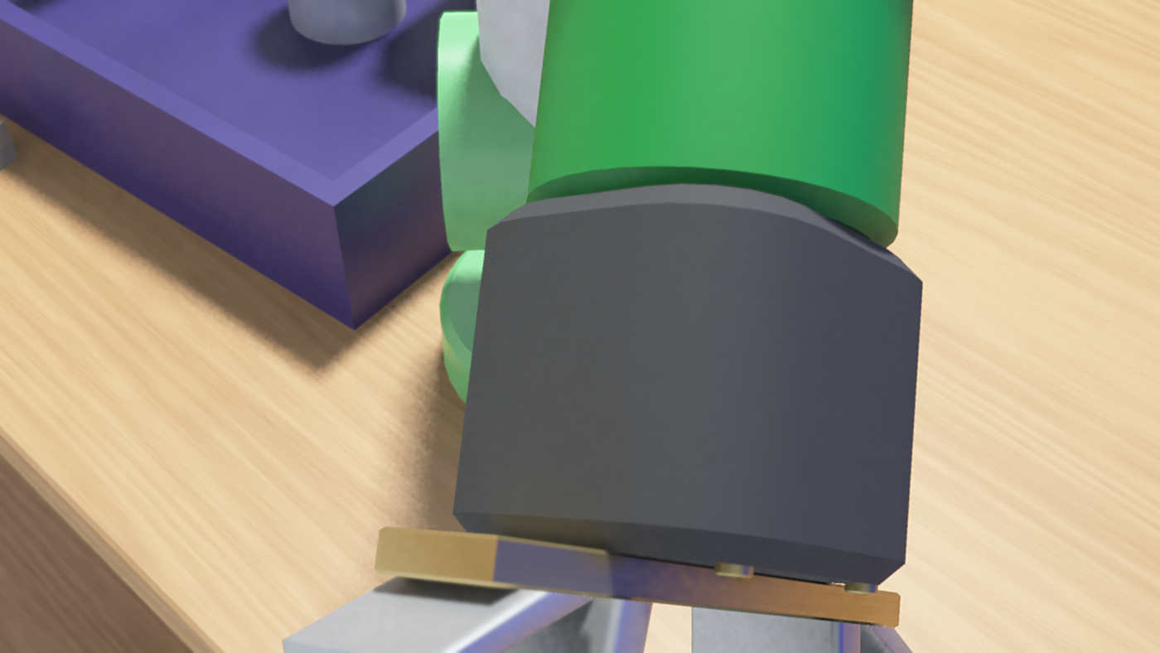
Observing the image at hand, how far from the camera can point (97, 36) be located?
0.812m

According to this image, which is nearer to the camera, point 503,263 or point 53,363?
point 503,263

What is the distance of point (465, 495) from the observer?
202mm

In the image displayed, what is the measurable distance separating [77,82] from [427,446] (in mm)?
257

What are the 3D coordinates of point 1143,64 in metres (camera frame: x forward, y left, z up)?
(0.795, -0.315, 0.147)

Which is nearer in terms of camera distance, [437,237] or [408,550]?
[408,550]

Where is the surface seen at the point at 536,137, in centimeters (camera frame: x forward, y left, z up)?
(21.8, 0.7, 2.9)

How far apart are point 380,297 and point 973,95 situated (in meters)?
0.347

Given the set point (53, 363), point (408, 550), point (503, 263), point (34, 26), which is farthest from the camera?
point (34, 26)

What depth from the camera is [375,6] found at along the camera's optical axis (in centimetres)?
79.6

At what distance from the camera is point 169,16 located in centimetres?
82.6

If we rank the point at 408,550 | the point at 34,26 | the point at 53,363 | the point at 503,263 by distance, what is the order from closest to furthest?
the point at 408,550 < the point at 503,263 < the point at 53,363 < the point at 34,26

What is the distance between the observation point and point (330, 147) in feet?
2.430

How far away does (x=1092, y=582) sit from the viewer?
0.554 metres

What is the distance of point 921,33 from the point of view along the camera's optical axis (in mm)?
817

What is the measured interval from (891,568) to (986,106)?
23.91 inches

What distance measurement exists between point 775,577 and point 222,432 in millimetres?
436

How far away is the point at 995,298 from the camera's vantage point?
66.5 cm

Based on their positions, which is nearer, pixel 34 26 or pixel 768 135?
pixel 768 135

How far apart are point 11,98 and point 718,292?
2.144 ft

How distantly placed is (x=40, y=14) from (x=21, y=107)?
0.111 meters

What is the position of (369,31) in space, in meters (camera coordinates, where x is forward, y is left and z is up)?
(0.804, 0.119, 0.167)

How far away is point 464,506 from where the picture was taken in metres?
0.201
